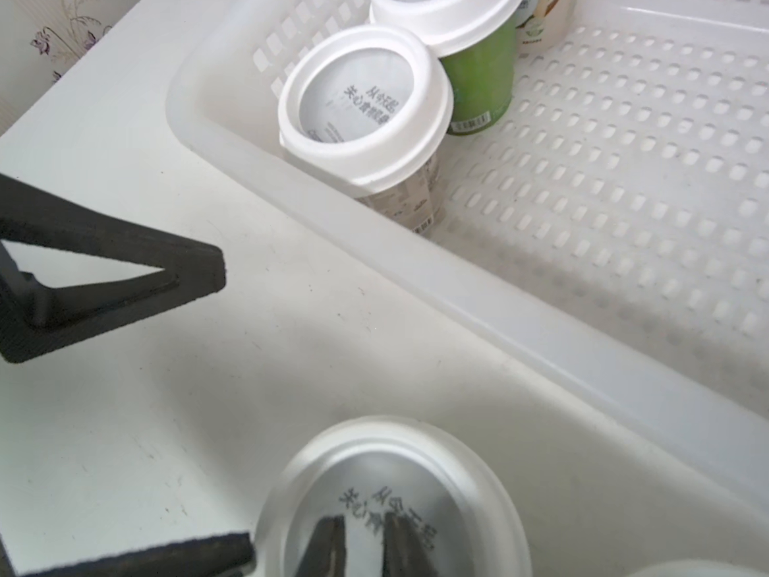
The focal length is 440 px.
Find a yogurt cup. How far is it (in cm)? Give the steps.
Position in the image: (365, 97)
Opposite edges: (295, 67), (437, 147)
Span in pixels = √((437 - 295)² + (147 - 67)²) = 163 px
Real span ≈ 7.2 cm
Distance from the camera = focal length × real span / span in pixels = 440 × 7.2 / 163 = 19.4 cm
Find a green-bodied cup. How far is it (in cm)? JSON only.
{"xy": [479, 66], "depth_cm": 21.3}
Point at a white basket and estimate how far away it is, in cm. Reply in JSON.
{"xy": [716, 206], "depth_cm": 19.8}
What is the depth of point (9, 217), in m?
0.11
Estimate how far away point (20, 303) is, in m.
0.13
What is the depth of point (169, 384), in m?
0.25
